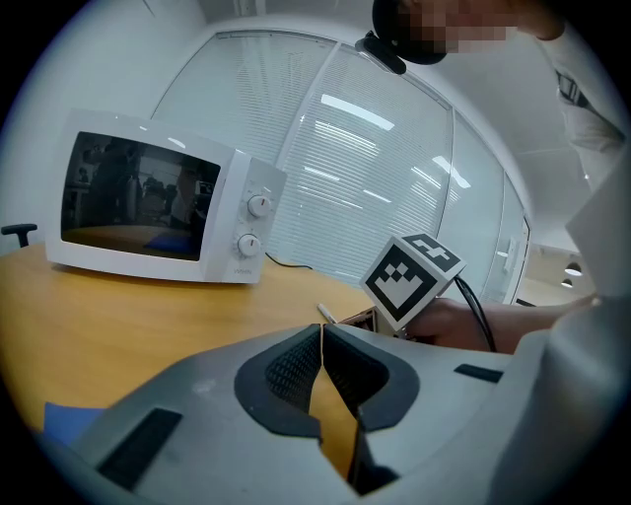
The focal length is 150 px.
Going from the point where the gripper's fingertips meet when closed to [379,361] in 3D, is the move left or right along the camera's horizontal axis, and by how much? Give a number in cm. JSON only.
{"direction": "right", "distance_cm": 2.1}

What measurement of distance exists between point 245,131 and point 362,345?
0.981 metres

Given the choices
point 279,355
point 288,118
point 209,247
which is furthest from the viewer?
point 288,118

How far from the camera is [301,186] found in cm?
71.4

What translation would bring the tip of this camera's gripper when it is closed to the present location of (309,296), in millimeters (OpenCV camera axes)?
(-29, 59, 261)

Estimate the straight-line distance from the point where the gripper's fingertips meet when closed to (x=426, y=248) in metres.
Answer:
0.109

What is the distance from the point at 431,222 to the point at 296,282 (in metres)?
0.954

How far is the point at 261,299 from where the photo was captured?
0.282 m

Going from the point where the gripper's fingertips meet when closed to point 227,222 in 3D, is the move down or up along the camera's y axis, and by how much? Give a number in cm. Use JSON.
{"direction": "up", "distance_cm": 10.2}

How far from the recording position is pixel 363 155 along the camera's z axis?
28.39 inches

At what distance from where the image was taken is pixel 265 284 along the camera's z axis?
35.7 centimetres

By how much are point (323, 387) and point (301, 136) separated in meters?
0.934

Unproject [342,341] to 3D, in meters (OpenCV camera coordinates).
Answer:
(0.015, 0.055, 0.082)

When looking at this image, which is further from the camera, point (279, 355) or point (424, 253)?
point (424, 253)

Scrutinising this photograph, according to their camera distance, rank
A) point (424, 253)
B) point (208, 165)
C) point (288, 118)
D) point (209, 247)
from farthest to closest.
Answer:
point (288, 118)
point (209, 247)
point (208, 165)
point (424, 253)

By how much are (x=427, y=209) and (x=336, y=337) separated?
1067 mm

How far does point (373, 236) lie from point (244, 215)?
27.84 inches

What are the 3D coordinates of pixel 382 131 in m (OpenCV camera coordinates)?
(0.388, -0.725, 0.708)

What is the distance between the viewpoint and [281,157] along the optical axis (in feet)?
2.194

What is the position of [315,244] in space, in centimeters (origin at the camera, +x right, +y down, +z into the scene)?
(-1.2, -4.2, 76.9)

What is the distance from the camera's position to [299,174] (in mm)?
701

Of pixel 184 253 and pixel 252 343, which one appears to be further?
pixel 184 253

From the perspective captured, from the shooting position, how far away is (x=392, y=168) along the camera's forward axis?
752 millimetres

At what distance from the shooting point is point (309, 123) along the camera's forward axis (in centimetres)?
65.6

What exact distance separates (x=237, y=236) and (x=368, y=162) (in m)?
0.798

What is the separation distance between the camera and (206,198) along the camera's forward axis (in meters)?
0.198
